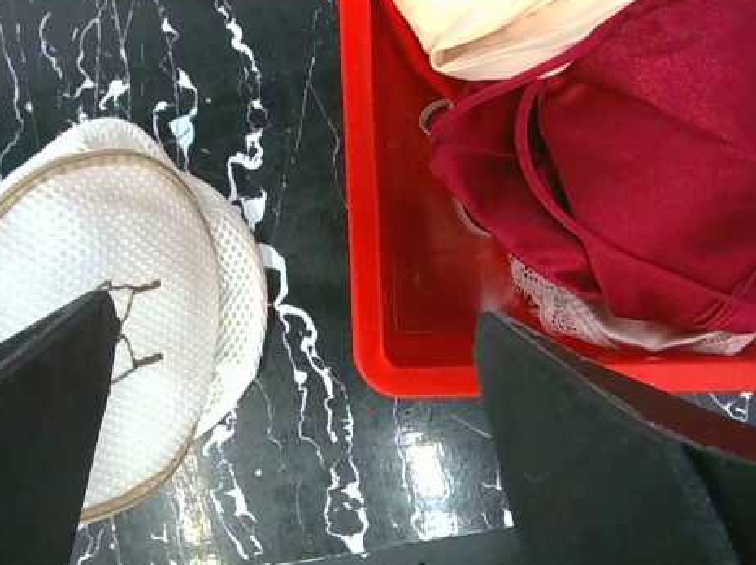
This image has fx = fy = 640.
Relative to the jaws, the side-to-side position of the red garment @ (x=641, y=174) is 5.2 inches to the right.
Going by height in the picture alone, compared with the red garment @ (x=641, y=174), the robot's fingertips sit lower.
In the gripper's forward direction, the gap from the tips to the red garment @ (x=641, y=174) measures 3.7 inches.
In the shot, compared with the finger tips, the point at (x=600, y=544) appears lower.
